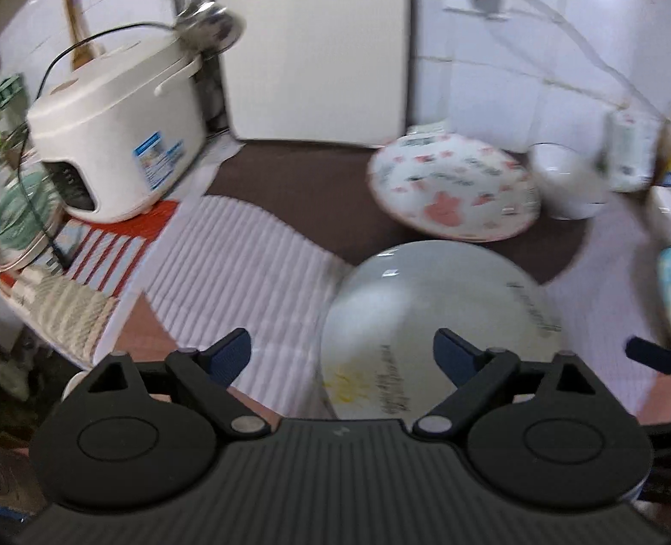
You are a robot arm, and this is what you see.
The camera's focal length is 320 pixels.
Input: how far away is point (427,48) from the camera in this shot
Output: 0.337m
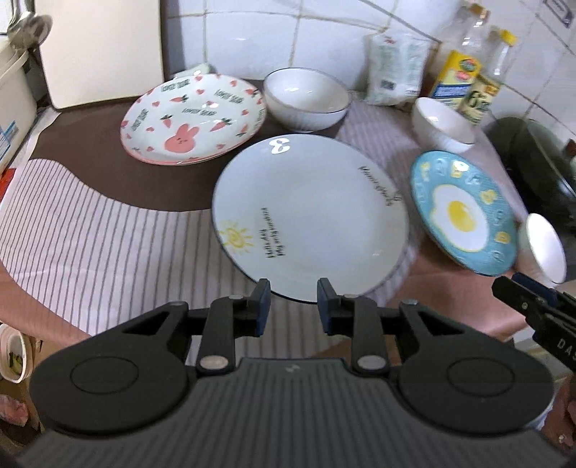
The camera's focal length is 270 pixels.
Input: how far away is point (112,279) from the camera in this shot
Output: 0.218m
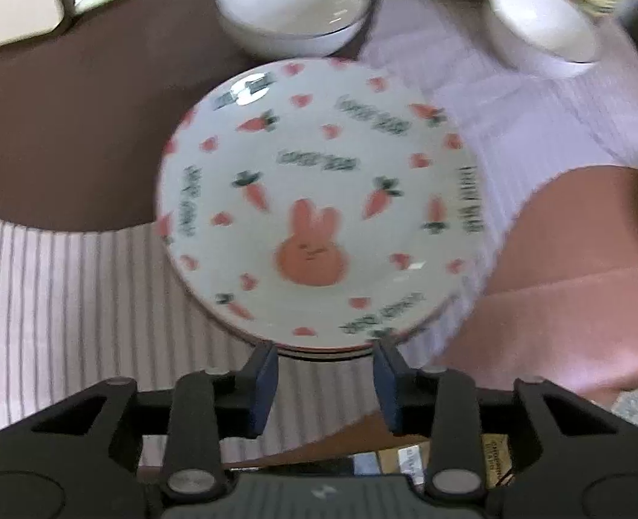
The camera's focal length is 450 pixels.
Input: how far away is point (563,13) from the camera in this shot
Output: 0.354m
